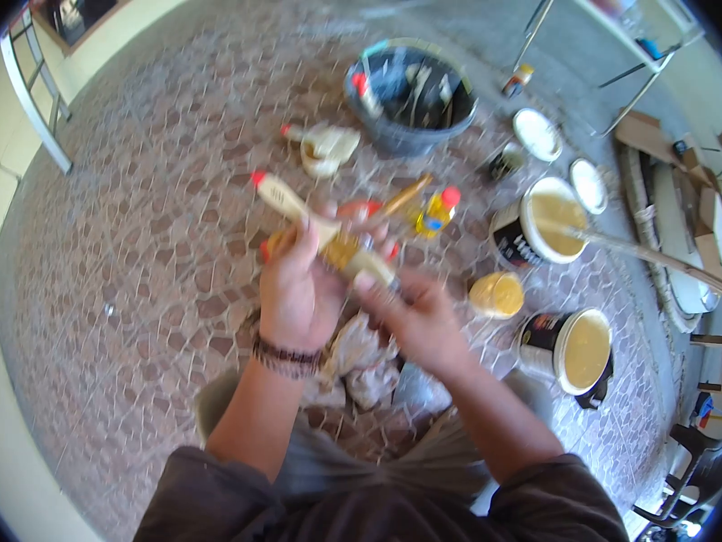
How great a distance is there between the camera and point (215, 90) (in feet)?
2.302

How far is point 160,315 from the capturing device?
592 millimetres

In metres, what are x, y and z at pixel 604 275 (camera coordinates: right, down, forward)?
(0.793, 0.010, 0.642)

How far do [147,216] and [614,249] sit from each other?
4.871ft

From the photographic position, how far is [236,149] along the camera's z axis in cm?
65.9

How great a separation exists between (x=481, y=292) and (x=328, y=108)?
619 mm

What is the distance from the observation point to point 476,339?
0.613 meters

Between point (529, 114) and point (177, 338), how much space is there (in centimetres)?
121.1

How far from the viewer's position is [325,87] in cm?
69.4

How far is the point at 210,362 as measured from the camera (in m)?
0.585

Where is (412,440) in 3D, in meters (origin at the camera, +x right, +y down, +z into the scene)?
(0.128, 0.408, 0.573)

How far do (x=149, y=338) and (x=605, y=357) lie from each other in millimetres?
1167

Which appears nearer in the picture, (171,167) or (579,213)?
(579,213)

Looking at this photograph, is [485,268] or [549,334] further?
[485,268]

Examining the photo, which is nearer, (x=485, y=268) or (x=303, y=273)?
(x=303, y=273)

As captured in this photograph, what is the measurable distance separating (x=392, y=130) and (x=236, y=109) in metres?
0.527

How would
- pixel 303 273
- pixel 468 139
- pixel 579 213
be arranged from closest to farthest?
pixel 303 273, pixel 579 213, pixel 468 139

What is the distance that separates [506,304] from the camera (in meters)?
0.557

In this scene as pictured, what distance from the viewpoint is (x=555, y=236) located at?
1.842 ft

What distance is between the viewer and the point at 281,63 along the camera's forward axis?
716 millimetres

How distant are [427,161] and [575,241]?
1.470ft

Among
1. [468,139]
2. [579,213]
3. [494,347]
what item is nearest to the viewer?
[579,213]

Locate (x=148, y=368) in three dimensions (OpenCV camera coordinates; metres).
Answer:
(-0.588, 0.271, 0.568)
